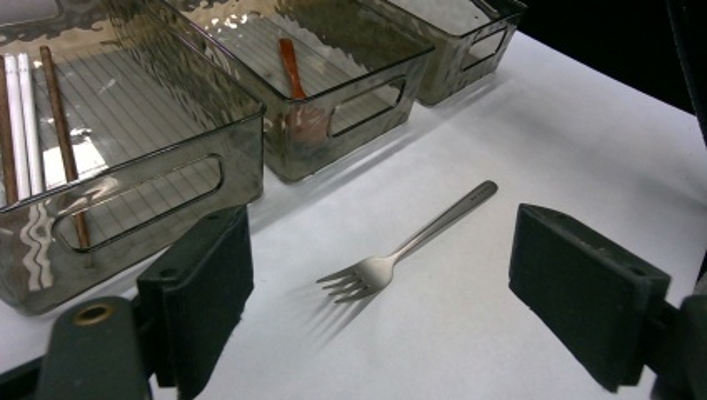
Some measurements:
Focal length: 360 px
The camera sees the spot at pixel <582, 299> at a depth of 7.6 centimeters.
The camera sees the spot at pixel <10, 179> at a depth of 23.3 centimeters.
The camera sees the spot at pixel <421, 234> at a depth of 26.6 centimeters.
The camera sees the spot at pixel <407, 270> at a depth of 24.5 centimeters.
